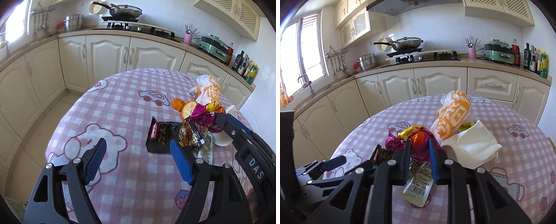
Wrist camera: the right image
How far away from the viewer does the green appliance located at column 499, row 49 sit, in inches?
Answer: 20.2 inches
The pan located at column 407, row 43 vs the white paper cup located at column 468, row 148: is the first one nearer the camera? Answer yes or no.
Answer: no
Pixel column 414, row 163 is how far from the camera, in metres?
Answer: 0.162 metres
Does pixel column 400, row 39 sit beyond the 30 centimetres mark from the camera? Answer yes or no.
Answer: yes
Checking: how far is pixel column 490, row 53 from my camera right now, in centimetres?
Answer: 60.8 centimetres
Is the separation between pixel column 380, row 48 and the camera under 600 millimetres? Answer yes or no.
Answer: no
